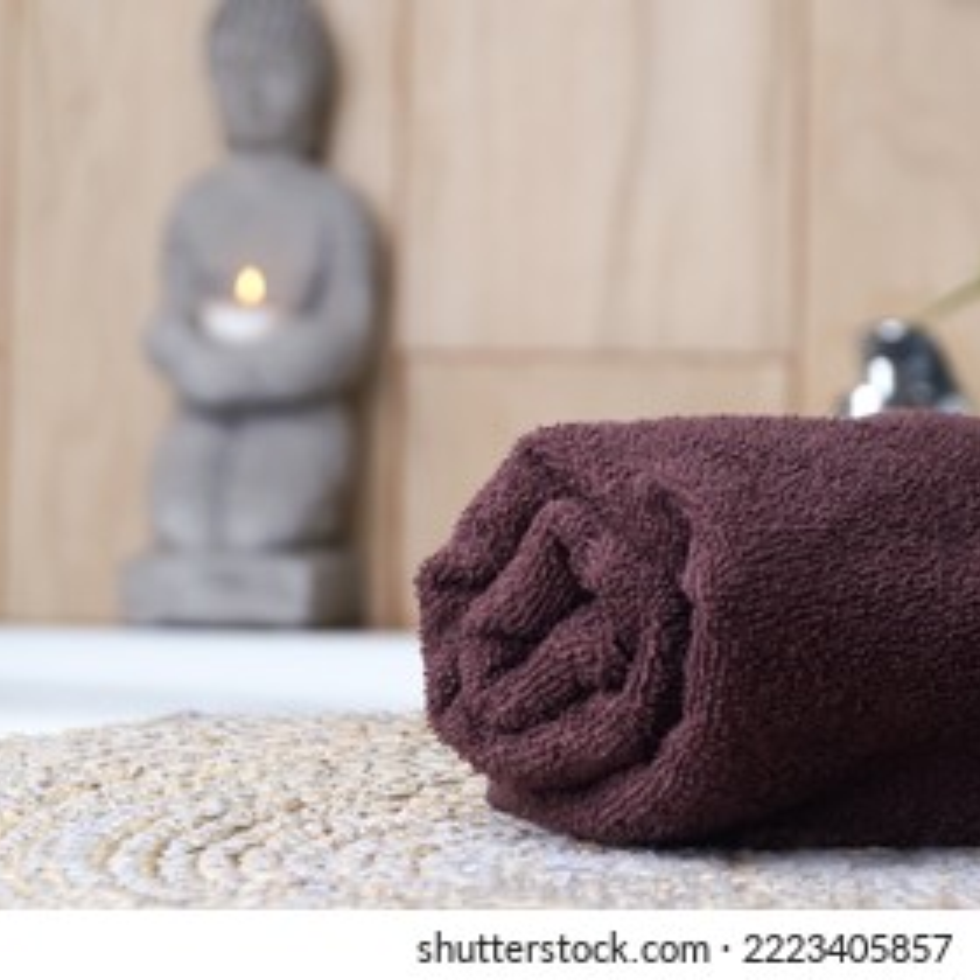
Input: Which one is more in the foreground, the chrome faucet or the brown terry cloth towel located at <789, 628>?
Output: Of the brown terry cloth towel located at <789, 628> and the chrome faucet, the one nearer the lens is the brown terry cloth towel.
